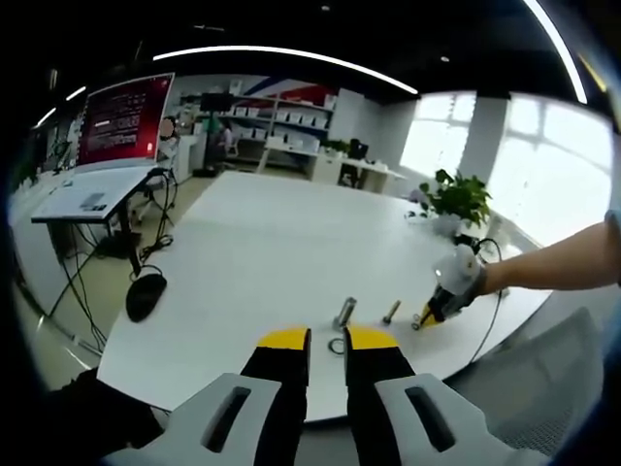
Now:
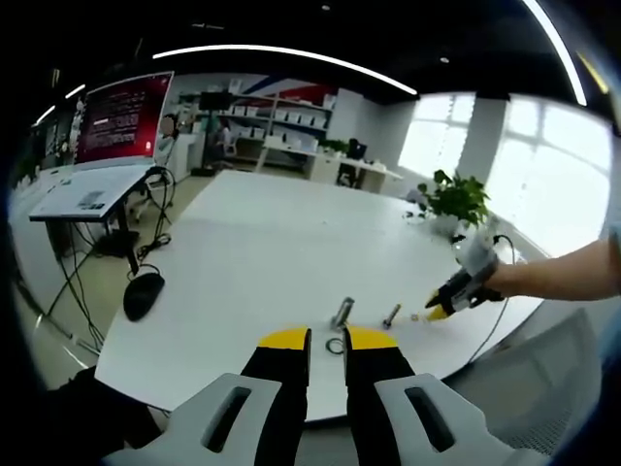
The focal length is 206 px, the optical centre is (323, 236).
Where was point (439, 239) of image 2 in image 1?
[441, 238]
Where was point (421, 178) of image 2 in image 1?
[423, 177]
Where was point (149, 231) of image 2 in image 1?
[152, 232]
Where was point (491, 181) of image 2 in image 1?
[493, 180]
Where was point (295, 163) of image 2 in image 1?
[296, 164]
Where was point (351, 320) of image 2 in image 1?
[352, 320]
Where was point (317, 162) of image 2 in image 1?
[319, 163]
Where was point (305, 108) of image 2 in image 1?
[306, 108]
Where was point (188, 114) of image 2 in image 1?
[189, 115]
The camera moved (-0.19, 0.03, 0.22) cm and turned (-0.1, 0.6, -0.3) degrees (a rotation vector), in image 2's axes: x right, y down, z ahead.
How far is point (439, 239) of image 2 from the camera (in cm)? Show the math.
Match in image 1: (441, 238)
Lens distortion: too large to triangulate
Depth ≈ 92.6 cm
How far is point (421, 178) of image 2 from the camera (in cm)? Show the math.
Match in image 1: (423, 177)
Lens distortion: too large to triangulate
Depth ≈ 357.5 cm
